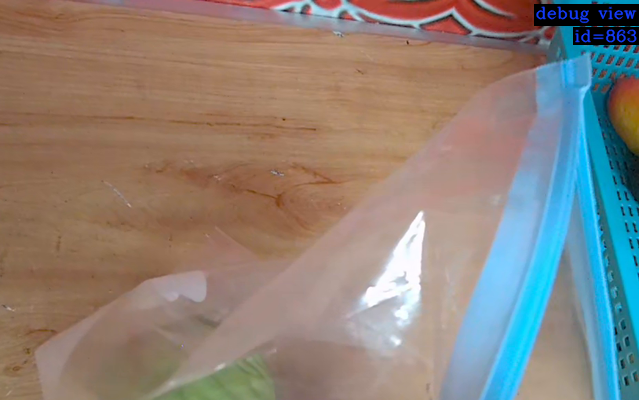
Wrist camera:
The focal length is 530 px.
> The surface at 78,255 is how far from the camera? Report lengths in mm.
Approx. 372 millimeters.
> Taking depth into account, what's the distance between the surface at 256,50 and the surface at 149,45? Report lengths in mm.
Approx. 76 millimeters.
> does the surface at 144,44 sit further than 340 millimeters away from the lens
Yep.
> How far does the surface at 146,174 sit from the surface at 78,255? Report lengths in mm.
Approx. 66 millimeters.
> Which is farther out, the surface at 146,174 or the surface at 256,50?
The surface at 256,50.
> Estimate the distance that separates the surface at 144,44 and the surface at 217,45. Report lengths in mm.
Approx. 50 millimeters.
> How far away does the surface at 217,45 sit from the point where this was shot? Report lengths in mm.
Approx. 463 millimeters.
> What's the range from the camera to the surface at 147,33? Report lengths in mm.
Approx. 460 millimeters.
